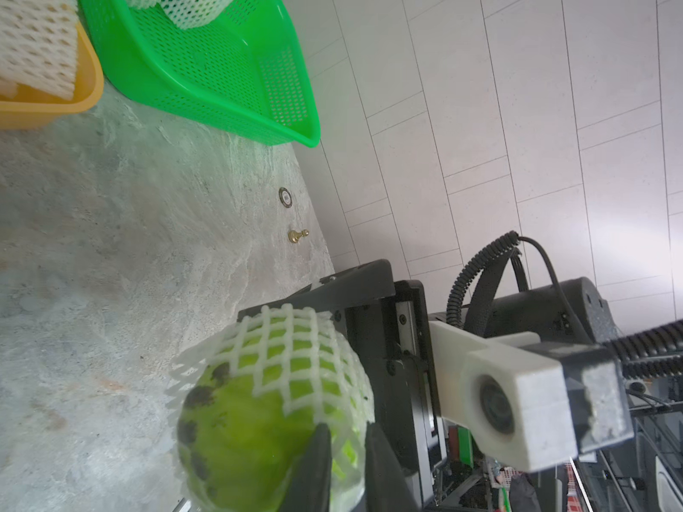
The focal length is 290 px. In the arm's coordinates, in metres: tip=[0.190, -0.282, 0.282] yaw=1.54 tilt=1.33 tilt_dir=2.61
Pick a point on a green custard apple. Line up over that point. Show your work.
Green custard apple: pixel (239, 434)
Where the gripper would land: (8, 446)
Offset right in the picture ≈ -0.022 m, ignoring height (the point only appears right of the landing spot because of the viewpoint)
Offset up in the picture ≈ -0.002 m
Picture right, in the arm's axes = (cos(yaw), sin(yaw)) = (cos(1.54), sin(1.54)) = (0.031, 1.000)
Picture up, in the arm's axes = (-sin(yaw), cos(yaw)) = (-1.000, 0.031)
Move = offset right × picture right + offset up × picture up = -0.022 × (0.031, 1.000) + (-0.002) × (-1.000, 0.031) = (0.001, -0.022) m
Goal = tip + move = (0.190, -0.282) + (0.001, -0.022) = (0.191, -0.304) m
Length of the move = √(0.001² + (-0.022)²) = 0.022 m
Lined up before moving (within 0.02 m)? 0.022 ≥ 0.02, so no
